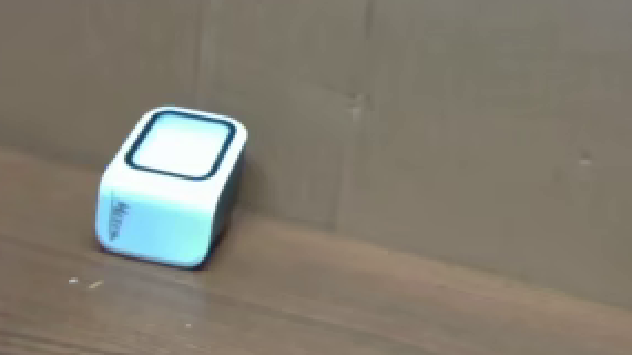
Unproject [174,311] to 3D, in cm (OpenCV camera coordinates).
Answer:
(-9.6, 9.2, 48.8)

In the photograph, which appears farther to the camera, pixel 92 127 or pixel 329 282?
pixel 92 127

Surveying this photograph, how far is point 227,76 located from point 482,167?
0.24 meters

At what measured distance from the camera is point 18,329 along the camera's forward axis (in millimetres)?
442

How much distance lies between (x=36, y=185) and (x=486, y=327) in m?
0.41

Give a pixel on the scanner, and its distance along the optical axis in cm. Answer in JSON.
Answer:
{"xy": [171, 185], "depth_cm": 54.3}

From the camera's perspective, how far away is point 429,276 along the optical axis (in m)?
0.60

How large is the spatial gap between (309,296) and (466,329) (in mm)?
120

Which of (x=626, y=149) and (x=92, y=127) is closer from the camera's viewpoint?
(x=626, y=149)

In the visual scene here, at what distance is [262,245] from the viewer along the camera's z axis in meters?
0.61

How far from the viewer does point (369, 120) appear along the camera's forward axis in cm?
63.0

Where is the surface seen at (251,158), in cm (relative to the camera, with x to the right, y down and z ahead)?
(-5.8, -1.6, 67.4)

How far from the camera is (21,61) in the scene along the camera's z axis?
725 mm

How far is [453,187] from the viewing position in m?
0.62

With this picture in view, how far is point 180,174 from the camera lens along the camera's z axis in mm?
558

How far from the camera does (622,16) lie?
54.8 cm

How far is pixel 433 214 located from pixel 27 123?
1.366 ft

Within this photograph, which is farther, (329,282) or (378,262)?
(378,262)
